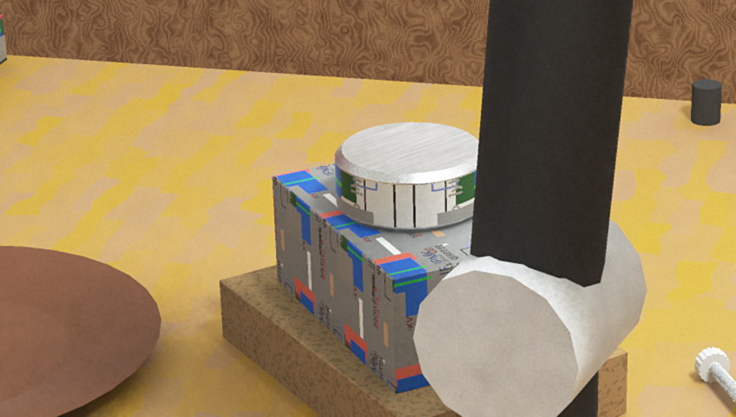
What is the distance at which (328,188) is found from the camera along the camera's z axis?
121.6 cm

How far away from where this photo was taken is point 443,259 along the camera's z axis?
1.12 metres

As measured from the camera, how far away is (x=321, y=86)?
1686 millimetres

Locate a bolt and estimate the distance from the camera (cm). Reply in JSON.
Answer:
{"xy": [716, 369], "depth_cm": 120.3}

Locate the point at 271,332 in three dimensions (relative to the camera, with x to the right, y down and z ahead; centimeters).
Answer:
(-5.6, 7.1, 122.1)

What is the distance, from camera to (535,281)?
93.1 cm

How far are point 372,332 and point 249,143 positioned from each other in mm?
459

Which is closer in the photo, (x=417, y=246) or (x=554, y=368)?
(x=554, y=368)

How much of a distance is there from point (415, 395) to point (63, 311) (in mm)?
283

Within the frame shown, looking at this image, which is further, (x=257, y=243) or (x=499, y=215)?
(x=257, y=243)

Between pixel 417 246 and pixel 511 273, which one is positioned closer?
pixel 511 273

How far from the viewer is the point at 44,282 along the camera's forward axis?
1340 millimetres

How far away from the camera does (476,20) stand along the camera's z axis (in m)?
2.03

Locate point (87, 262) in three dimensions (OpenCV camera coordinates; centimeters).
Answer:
(-18.0, 3.5, 135.3)

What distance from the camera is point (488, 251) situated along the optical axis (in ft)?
3.11

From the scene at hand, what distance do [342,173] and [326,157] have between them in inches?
15.17

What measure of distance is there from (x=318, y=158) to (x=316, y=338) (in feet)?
1.21

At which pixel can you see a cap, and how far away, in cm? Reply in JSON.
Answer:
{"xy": [706, 102], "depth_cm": 157.6}

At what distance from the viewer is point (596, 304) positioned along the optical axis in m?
0.95
